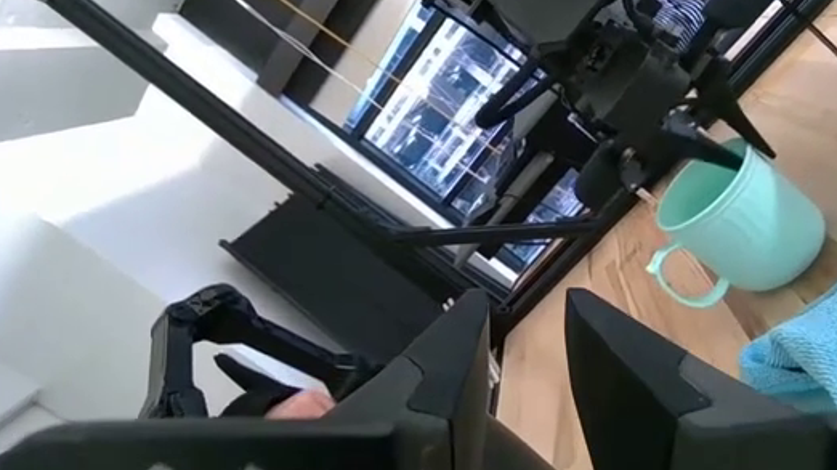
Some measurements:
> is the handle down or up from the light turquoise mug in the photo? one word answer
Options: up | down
down
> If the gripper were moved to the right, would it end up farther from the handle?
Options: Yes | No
No
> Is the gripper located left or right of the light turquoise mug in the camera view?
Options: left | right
left
